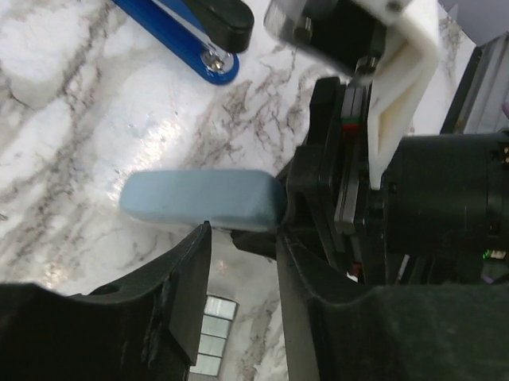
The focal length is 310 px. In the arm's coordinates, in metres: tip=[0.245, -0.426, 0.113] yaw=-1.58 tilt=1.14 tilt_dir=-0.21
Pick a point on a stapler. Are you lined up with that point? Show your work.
Stapler: at (205, 32)
Going straight down, the gripper lands at: (197, 245)
Gap right in the picture ≈ -0.012 m, after correcting for the viewing angle (in raw pixels, the point is right of the landing spot)
Gap up in the picture ≈ 0.145 m
Picture right, in the arm's axes = (cos(yaw), sin(yaw)) = (cos(-1.58), sin(-1.58)) = (-0.009, -1.000)
Picture up, in the arm's axes = (-sin(yaw), cos(yaw)) = (1.000, -0.009)
Move = gap right × picture right + gap up × picture up = -0.012 × (-0.009, -1.000) + 0.145 × (1.000, -0.009) = (0.145, 0.011) m
New position = tip + move = (0.245, -0.426) + (0.145, 0.011) = (0.390, -0.415) m
Length of the move = √(0.145² + 0.011²) = 0.145 m
Lined up (within 0.02 m)? 0.145 ≥ 0.02, so no
